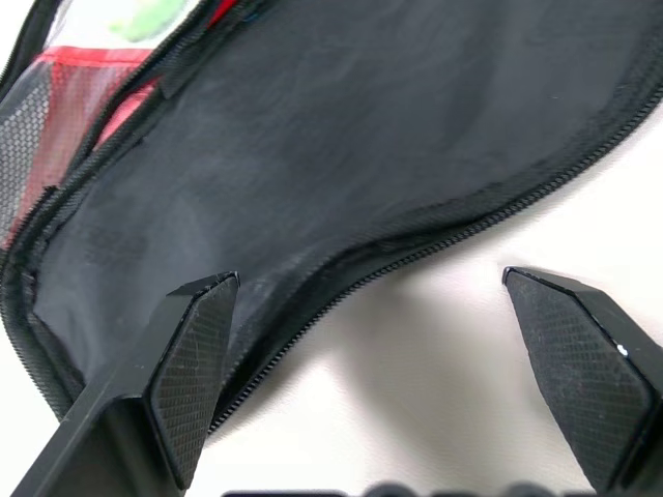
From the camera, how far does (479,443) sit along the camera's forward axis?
3.92 inches

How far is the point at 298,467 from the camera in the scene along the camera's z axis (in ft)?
0.373

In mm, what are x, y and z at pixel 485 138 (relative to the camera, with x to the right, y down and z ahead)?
(44, -30, 113)

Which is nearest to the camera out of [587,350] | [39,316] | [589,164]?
[587,350]

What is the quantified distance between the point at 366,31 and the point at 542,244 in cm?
9.6

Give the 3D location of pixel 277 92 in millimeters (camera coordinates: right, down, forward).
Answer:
(-19, -58, 154)

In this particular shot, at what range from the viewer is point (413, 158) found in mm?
121

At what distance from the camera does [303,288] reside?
115 mm

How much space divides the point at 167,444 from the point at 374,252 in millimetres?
68

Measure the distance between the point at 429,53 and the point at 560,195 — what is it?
0.198 ft

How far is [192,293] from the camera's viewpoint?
0.265 ft

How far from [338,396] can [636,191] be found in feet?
0.319

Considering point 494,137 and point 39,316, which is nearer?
point 494,137

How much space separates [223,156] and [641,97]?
131mm

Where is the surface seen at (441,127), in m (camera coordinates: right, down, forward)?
(0.034, -0.035, 0.120)

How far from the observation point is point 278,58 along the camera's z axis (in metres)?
0.161

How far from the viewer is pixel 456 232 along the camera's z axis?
0.111 m

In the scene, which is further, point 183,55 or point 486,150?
point 183,55

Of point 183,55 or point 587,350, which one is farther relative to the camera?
point 183,55

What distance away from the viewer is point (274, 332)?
0.116 m

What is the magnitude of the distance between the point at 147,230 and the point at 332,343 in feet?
0.279

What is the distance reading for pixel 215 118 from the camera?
0.162 meters

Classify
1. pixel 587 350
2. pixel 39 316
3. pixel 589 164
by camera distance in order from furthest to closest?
pixel 39 316, pixel 589 164, pixel 587 350
